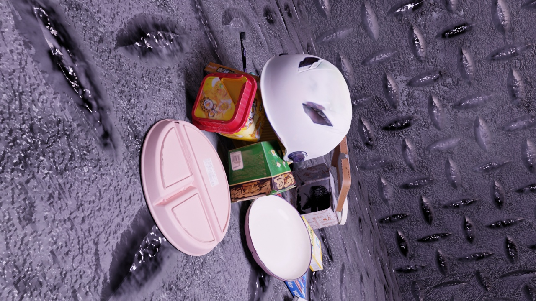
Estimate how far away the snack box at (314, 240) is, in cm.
101.1
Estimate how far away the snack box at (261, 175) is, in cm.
77.0
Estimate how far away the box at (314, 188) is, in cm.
106.7
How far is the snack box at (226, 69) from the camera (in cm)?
80.4
